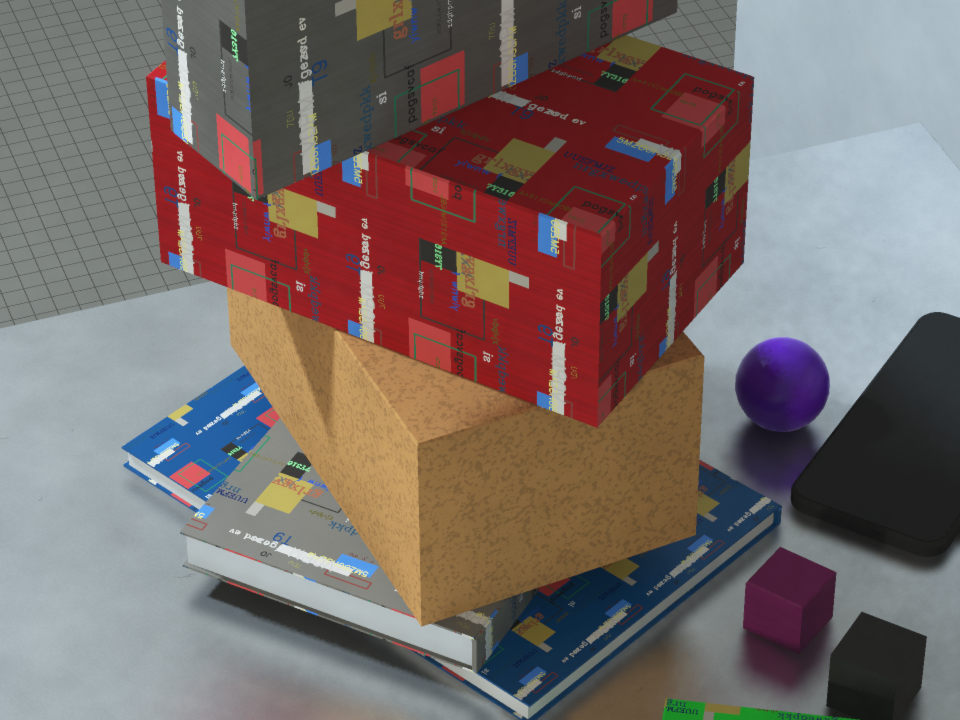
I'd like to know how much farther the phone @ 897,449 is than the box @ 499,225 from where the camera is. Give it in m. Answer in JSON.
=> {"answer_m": 0.20}
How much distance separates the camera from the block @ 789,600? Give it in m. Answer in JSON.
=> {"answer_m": 1.29}
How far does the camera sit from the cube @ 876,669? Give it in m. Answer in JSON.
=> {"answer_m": 1.26}
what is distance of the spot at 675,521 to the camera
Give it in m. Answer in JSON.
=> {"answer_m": 1.31}
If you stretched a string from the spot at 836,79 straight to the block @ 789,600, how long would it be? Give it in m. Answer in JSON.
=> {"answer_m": 0.81}
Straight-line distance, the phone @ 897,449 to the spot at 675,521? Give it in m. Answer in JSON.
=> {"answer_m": 0.13}
